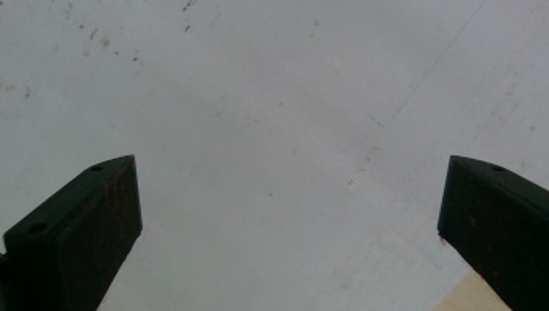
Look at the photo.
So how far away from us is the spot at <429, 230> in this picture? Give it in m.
Its depth is about 0.242m.
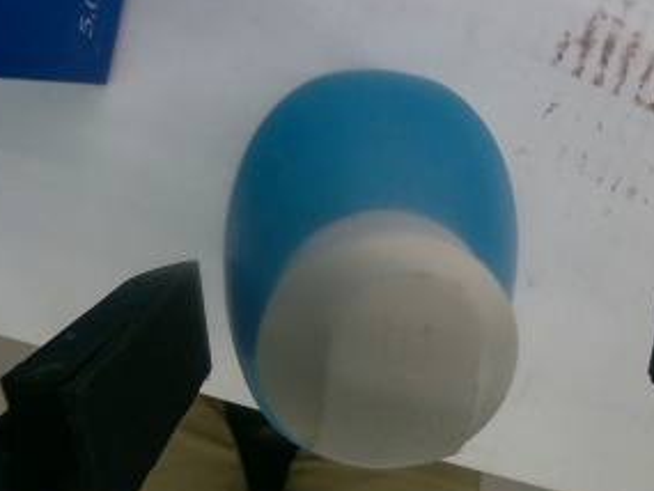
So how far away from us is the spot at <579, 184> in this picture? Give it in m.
Its depth is about 0.234m.
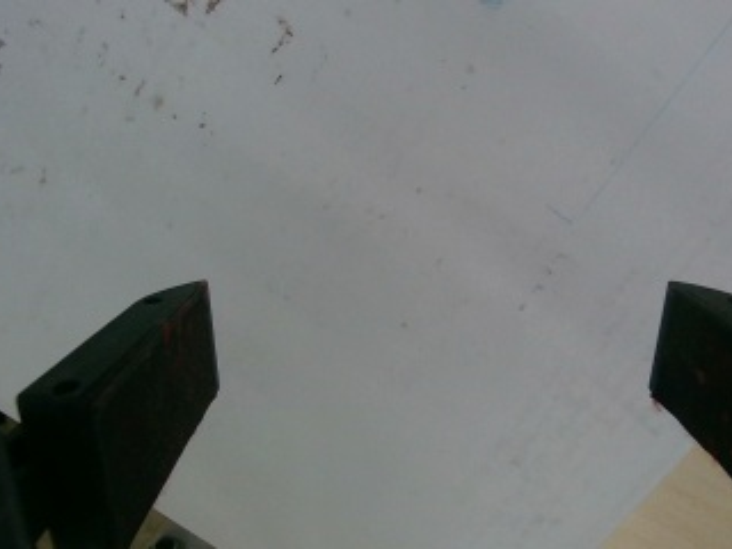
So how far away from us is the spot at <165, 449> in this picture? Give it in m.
Its depth is about 0.080m.
